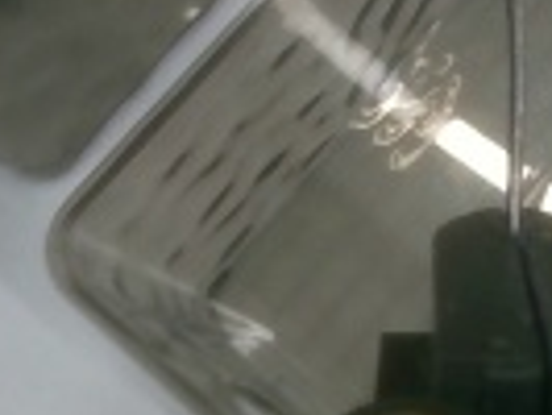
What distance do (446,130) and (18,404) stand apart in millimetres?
128

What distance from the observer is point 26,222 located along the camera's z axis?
25.2 cm

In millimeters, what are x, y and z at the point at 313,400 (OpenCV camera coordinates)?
(10, 47, 220)

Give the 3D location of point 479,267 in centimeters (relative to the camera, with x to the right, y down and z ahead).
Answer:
(2.1, 0.6, 8.9)

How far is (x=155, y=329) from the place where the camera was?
166 mm

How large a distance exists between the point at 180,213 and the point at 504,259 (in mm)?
111

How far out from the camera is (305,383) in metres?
0.222

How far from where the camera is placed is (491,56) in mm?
229

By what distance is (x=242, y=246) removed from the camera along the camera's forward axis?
0.762 ft

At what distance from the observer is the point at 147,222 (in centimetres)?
18.4

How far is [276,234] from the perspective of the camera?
23.3 centimetres

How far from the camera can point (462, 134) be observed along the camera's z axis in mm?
227

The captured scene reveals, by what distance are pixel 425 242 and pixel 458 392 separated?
0.489 feet

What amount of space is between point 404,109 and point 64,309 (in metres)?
0.101

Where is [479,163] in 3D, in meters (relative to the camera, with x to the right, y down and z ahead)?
(0.052, -0.011, 0.224)

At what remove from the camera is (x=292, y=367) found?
22.4 centimetres
